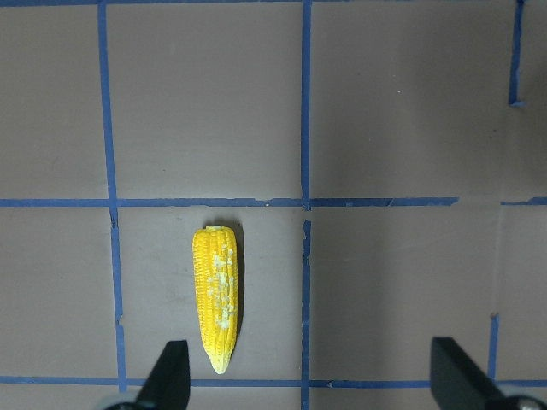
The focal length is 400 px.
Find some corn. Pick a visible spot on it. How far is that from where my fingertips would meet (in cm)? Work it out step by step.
Where the fingertips would meet: pixel (306, 348), depth ≈ 16.0 cm
Corn: pixel (214, 245), depth ≈ 44.9 cm
Forward = object depth - fingertip depth = 44.9 - 16.0 = 28.9 cm
Right of the fingertips ≈ -8.2 cm
Down from the fingertips ≈ -1.3 cm
Total distance = sqrt(forward^2 + right^2 + down^2) = sqrt(28.9^2 + (-8.2)^2 + (-1.3)^2) = 30.1 cm
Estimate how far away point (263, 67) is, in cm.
46.6
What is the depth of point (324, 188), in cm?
48.4
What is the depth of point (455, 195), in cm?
48.2
